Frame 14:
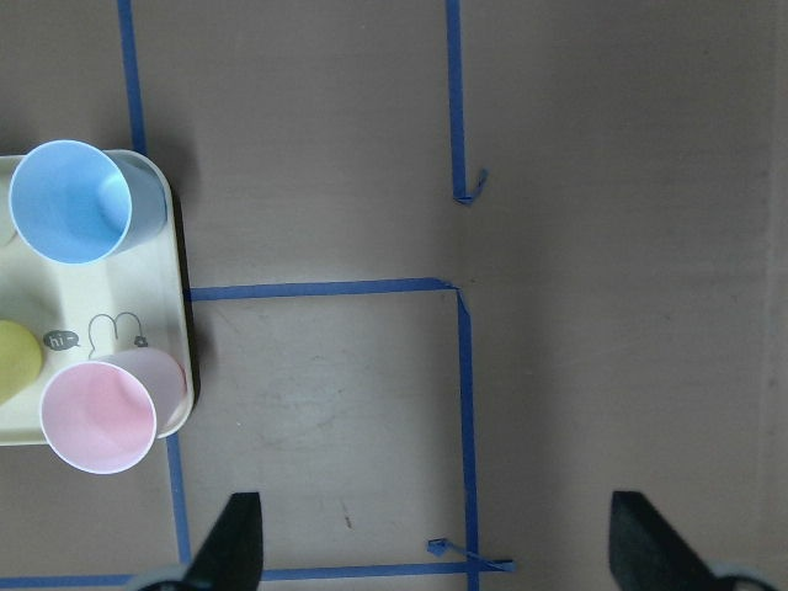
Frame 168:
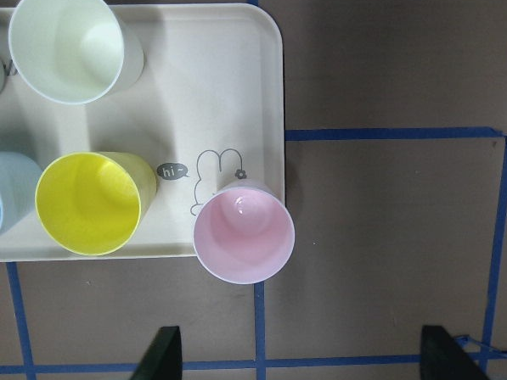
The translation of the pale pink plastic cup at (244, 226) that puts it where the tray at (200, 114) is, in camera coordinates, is 3.7 centimeters to the left, 10.3 centimeters up and 2.8 centimeters back.
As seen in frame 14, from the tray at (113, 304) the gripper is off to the right.
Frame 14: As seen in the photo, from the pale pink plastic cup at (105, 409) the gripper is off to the right.
